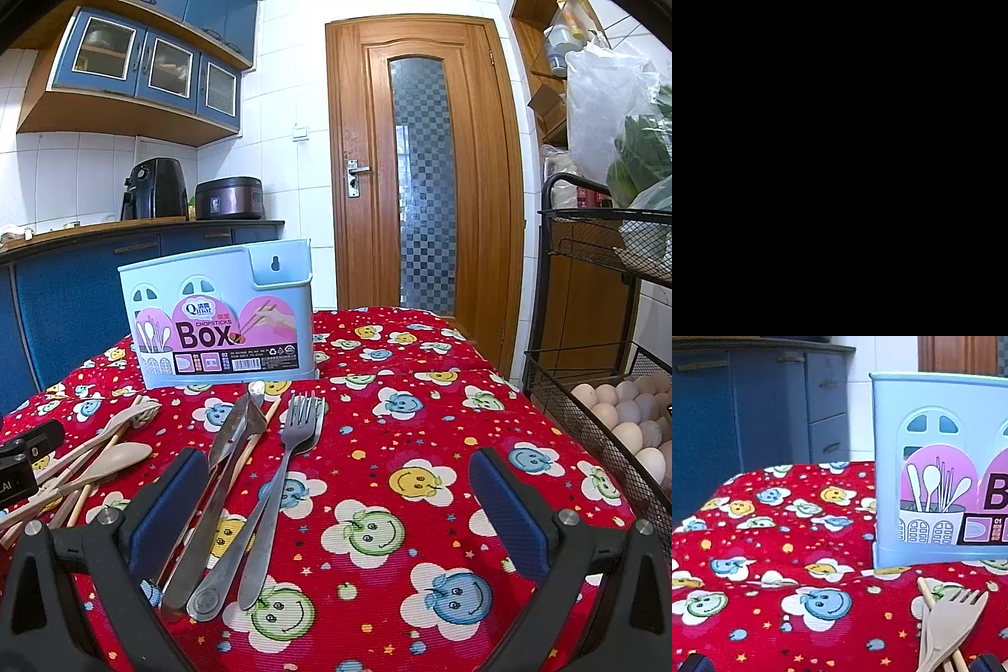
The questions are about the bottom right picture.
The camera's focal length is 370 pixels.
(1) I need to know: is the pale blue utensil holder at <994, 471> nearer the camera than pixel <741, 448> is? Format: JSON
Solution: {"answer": true}
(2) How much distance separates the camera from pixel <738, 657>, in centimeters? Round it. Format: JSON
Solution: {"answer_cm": 17}
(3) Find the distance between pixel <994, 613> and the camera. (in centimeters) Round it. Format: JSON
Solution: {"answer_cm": 19}
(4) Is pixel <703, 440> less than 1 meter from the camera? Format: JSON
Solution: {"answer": true}
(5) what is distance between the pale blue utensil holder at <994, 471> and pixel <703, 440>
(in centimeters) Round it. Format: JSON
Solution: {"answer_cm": 63}
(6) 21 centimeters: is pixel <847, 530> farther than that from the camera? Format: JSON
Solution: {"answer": true}
